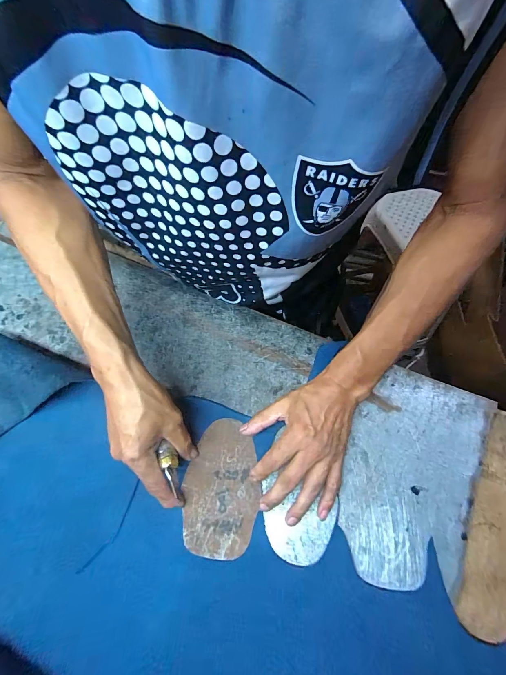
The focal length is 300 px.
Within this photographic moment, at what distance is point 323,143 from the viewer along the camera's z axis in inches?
7.64

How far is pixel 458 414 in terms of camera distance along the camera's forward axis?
0.365 meters

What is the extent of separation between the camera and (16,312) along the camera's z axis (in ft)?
1.446

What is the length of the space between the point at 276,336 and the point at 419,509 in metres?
0.256

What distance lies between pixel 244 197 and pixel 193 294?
23.0 centimetres

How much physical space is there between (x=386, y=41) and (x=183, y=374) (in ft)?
1.168

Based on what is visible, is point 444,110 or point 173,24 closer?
point 173,24

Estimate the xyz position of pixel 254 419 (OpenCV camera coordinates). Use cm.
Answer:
(0.2, 9.7, 35.8)

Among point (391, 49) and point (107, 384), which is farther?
point (107, 384)

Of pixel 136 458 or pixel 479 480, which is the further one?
pixel 479 480

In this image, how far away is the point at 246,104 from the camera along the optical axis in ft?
0.590

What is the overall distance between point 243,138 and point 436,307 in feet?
0.785

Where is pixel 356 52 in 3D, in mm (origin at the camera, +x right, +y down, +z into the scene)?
(52, -143, 151)

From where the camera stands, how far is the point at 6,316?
0.438 m

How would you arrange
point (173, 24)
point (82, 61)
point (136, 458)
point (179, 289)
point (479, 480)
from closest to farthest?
1. point (173, 24)
2. point (82, 61)
3. point (136, 458)
4. point (479, 480)
5. point (179, 289)

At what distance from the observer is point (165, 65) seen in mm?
160

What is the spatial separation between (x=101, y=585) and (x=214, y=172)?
16.39 inches

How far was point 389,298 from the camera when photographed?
32.5 cm

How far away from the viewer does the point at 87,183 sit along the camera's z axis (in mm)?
246

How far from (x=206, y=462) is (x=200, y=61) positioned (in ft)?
1.155

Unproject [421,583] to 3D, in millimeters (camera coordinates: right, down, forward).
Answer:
(167, 244, 300)

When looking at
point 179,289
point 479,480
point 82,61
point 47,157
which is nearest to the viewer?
point 82,61

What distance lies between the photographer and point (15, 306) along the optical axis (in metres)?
0.444
